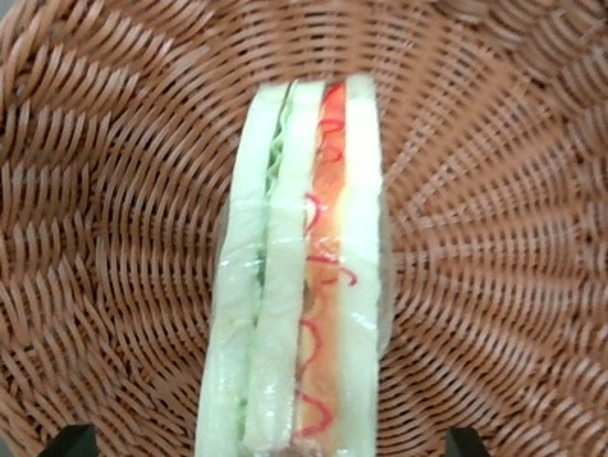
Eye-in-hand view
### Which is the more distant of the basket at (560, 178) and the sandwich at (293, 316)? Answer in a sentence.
In this photo, of the basket at (560, 178) and the sandwich at (293, 316), the more distant one is the basket.

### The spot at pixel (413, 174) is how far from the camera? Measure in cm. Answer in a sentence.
In camera coordinates, the spot at pixel (413, 174) has a depth of 24.9 centimeters.

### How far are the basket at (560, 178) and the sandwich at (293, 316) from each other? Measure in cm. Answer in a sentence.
In the real scene, the basket at (560, 178) and the sandwich at (293, 316) are separated by 14.6 centimeters, point to point.

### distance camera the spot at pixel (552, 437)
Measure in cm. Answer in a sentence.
Relative to the camera, the spot at pixel (552, 437) sits at a depth of 24.8 centimeters.

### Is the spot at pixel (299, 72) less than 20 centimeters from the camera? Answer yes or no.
no

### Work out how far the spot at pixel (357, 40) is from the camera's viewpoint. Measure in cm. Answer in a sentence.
In this image, the depth of the spot at pixel (357, 40) is roughly 24.2 centimeters.

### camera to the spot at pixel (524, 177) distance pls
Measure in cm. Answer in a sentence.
The z-distance from the camera to the spot at pixel (524, 177) is 24.4 centimeters.

